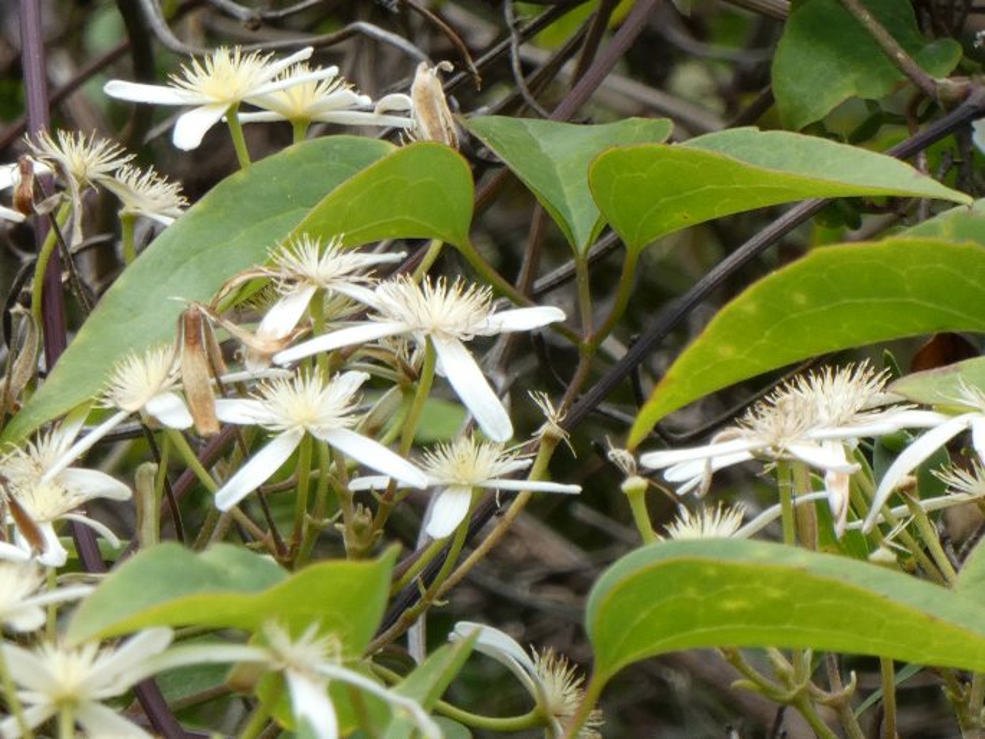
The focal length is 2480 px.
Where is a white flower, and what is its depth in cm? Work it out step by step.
Position in the image: (798, 433)
Edge pixels: (643, 465), (936, 416)
Apparent span = sqrt((936 - 643)^2 + (465 - 416)^2) = 297 px
Physical span: about 3.2 cm
Distance = focal length * physical span / apparent span = 2480 * 3.2 / 297 = 26.7 cm
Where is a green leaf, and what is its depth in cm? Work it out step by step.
Position in the image: (739, 180)
Edge pixels: (593, 189), (964, 194)
Apparent span = sqrt((964 - 593)^2 + (194 - 189)^2) = 371 px
Physical span: about 4.3 cm
Distance = focal length * physical span / apparent span = 2480 * 4.3 / 371 = 28.7 cm
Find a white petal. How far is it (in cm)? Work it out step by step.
Position in the image: (340, 340)
Edge pixels: (273, 357), (406, 325)
Apparent span = sqrt((406 - 273)^2 + (357 - 325)^2) = 137 px
Physical span: about 1.5 cm
Distance = focal length * physical span / apparent span = 2480 * 1.5 / 137 = 27.2 cm
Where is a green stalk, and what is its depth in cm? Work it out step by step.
Position in the image: (45, 260)
Edge pixels: (35, 324), (65, 202)
Apparent span = sqrt((65 - 35)^2 + (324 - 202)^2) = 126 px
Physical span: about 1.5 cm
Distance = focal length * physical span / apparent span = 2480 * 1.5 / 126 = 29.5 cm
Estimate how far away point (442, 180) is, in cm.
28.8
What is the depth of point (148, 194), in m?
0.318
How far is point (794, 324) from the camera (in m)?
0.269
